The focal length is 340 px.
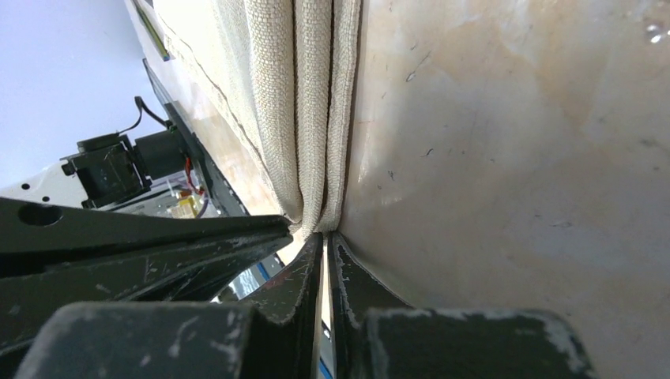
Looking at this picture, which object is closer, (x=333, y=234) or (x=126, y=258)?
(x=126, y=258)

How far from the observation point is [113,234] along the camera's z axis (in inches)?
4.17

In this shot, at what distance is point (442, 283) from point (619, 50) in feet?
0.223

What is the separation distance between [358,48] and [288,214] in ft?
0.261

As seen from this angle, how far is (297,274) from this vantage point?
3.75 inches

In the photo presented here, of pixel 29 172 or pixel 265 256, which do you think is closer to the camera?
pixel 265 256

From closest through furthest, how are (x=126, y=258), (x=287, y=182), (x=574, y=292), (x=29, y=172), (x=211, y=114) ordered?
(x=574, y=292), (x=126, y=258), (x=287, y=182), (x=211, y=114), (x=29, y=172)

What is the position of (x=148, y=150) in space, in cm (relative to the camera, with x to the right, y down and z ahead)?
(-25.4, -5.6, 46.1)

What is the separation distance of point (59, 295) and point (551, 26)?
0.125 metres

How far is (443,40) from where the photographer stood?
6.4cm

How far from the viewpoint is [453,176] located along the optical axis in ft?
0.249

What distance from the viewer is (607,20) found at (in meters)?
0.042

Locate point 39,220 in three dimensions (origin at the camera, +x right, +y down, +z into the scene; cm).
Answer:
(-8.6, 0.8, 9.8)

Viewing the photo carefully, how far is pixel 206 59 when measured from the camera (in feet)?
0.732

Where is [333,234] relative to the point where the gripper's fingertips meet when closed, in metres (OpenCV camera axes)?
(0.003, -0.003, -0.010)

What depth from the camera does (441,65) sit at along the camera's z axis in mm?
67

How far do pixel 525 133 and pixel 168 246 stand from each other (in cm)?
11.0

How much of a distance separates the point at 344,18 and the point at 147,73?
2.425 ft

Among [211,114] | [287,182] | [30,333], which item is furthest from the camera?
[211,114]

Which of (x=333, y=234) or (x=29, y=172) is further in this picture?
(x=29, y=172)

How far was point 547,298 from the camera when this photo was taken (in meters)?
0.066

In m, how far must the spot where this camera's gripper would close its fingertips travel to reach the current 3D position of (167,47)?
0.301

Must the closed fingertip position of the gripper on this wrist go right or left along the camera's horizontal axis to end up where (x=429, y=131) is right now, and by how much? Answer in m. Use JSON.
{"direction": "right", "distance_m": 0.025}

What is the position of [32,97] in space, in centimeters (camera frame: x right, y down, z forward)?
(-54.9, -17.1, 61.2)

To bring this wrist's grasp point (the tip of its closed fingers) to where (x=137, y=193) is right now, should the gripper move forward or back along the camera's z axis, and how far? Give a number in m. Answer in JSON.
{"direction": "forward", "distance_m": 0.305}

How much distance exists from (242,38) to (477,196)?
4.99 inches

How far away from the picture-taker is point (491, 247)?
7.4cm
